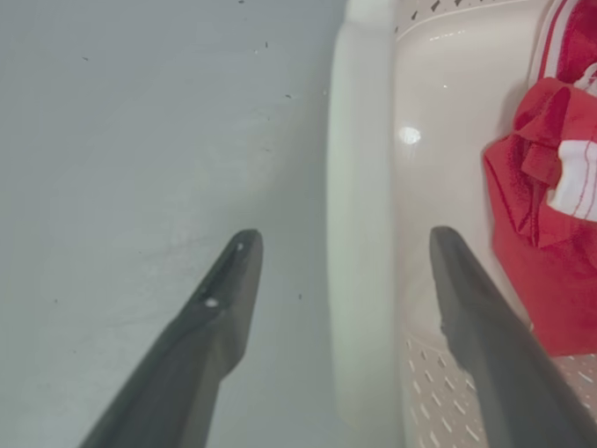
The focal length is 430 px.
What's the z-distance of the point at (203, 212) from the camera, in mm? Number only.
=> 244
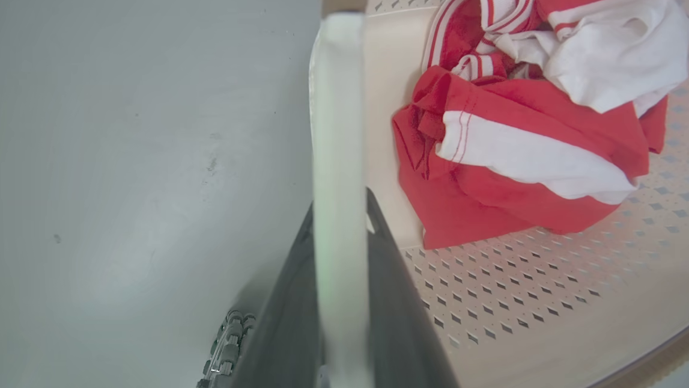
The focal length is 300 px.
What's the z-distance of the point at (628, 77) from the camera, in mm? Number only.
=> 167
